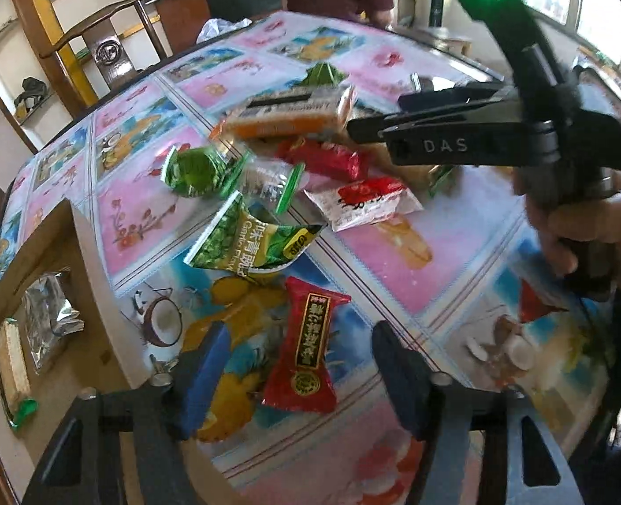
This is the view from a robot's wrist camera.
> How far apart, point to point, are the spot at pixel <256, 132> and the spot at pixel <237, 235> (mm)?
114 mm.
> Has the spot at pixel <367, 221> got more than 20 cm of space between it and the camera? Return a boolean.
False
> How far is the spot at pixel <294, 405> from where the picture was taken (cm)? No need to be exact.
11 cm.
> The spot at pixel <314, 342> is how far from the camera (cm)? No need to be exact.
12 cm.
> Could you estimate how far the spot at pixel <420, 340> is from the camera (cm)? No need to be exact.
13 cm.
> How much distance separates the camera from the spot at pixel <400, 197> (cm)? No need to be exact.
17 cm.
